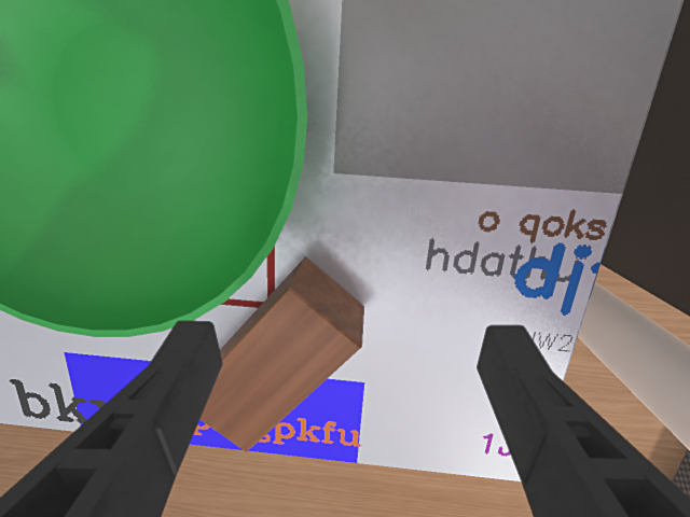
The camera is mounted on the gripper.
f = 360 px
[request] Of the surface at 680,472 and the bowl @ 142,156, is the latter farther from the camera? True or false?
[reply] False.
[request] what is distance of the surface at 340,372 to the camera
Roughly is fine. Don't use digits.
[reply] Nineteen centimetres.
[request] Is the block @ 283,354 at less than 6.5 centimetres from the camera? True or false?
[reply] False.
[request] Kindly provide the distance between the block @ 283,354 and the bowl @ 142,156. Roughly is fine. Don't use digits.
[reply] Ten centimetres.
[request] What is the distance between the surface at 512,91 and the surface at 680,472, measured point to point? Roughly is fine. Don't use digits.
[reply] One hundred forty-seven centimetres.
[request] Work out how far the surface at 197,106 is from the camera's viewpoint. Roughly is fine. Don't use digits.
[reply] Fifteen centimetres.
